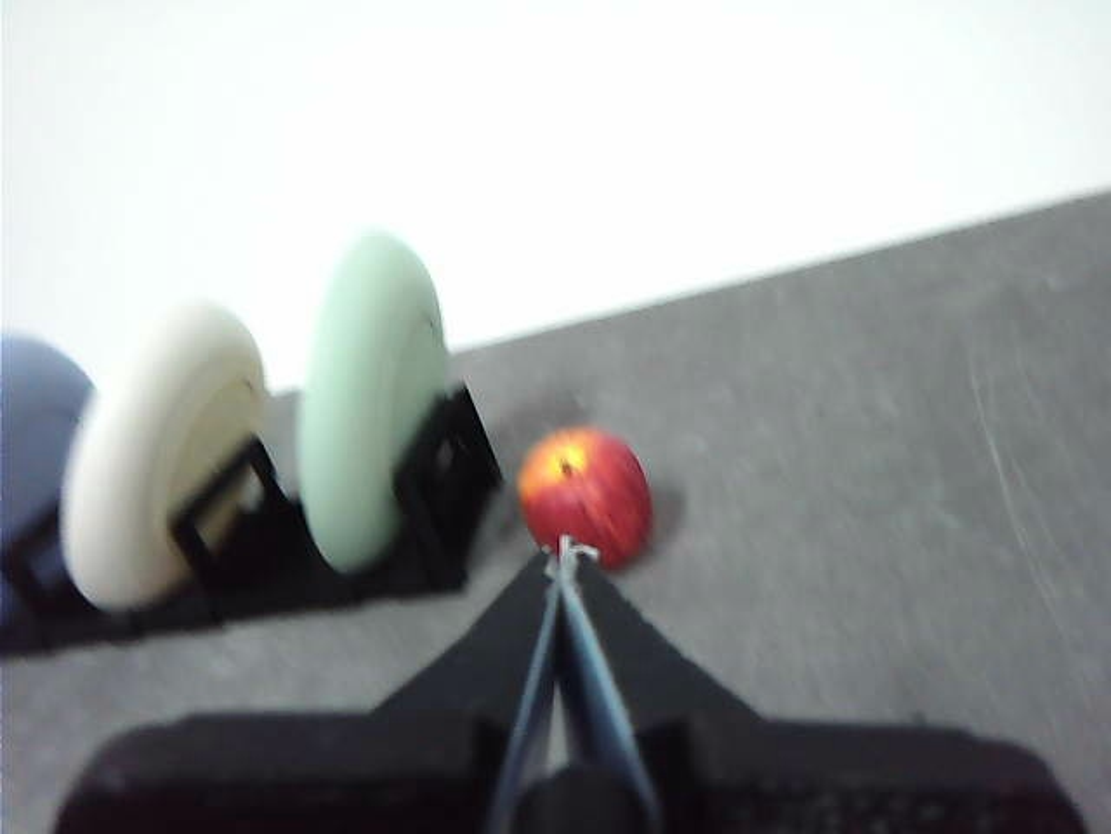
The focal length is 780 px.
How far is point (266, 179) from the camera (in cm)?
77.2
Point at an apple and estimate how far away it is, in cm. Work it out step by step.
Location: (580, 482)
Opposite edges: (520, 472), (652, 515)
Apparent size = sqrt((652 - 520)^2 + (515 - 472)^2) = 139 px
Actual size: about 7.6 cm
Distance = focal length * actual size / apparent size = 780 * 7.6 / 139 = 42.6 cm
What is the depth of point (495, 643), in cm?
9.4
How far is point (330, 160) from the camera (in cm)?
75.5
